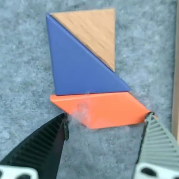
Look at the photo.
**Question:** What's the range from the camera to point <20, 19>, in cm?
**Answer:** 9.8 centimeters

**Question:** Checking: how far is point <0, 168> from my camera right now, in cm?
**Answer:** 7.2 centimeters

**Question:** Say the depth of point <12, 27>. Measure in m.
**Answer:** 0.099 meters

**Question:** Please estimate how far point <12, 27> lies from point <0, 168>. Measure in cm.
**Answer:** 7.4 centimeters

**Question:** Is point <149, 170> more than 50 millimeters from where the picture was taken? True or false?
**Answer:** True

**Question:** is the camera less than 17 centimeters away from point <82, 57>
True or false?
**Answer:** True

